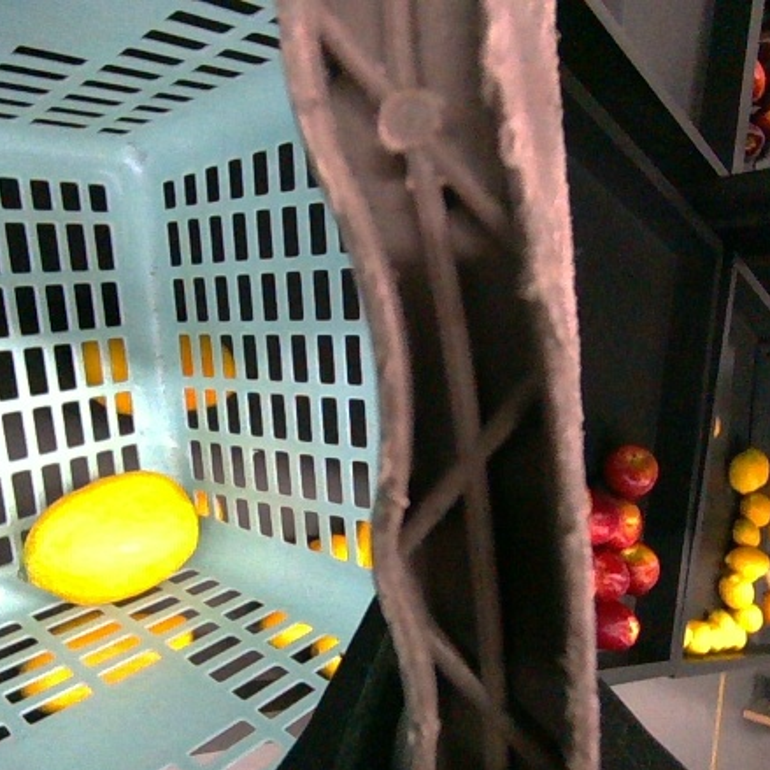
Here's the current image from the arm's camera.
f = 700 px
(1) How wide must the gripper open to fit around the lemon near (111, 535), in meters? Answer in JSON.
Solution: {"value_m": 0.055}
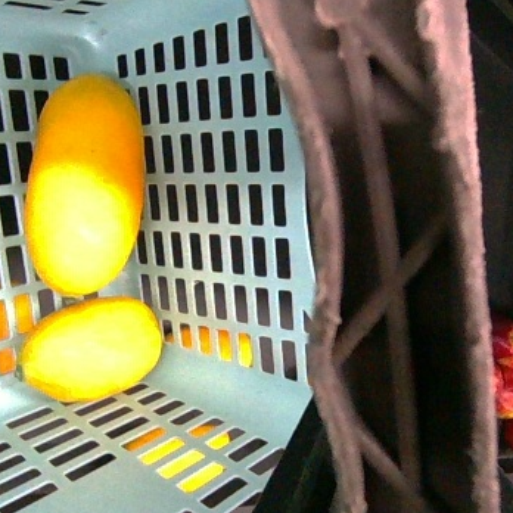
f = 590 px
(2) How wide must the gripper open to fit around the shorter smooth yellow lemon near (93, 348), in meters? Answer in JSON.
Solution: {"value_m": 0.051}
